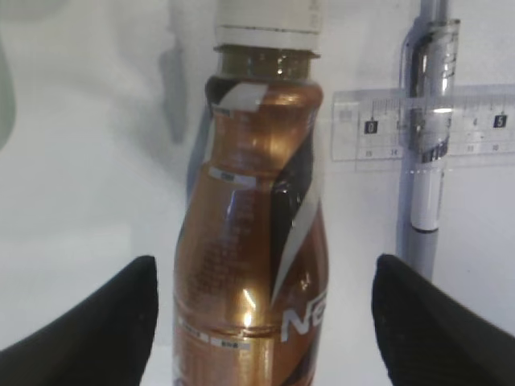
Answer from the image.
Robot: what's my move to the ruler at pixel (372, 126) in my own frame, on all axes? right: 4.4 centimeters, then up: 3.5 centimeters, then forward: 5.8 centimeters
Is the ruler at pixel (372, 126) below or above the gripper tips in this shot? above
